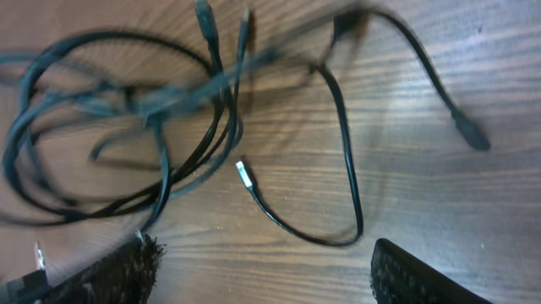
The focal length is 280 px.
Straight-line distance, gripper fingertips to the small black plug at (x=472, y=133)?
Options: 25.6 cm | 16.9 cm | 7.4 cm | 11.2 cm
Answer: 16.9 cm
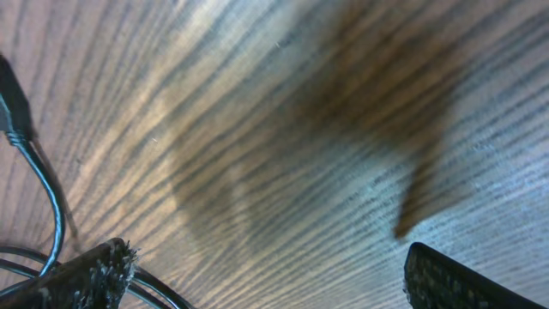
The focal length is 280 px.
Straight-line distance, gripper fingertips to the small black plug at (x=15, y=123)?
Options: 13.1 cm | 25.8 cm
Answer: 13.1 cm
